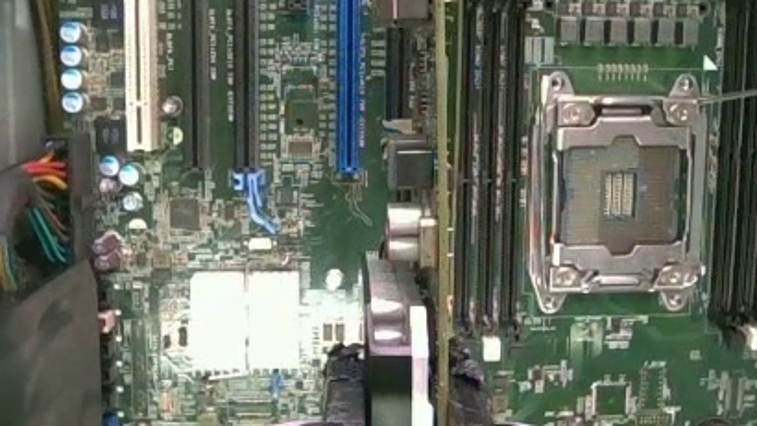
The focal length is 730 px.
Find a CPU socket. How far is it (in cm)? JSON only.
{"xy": [619, 163], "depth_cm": 30.6}
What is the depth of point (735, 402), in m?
0.324
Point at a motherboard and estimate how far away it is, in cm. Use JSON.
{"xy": [239, 85], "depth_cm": 29.1}
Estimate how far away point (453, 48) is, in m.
0.294
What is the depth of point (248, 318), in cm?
30.2
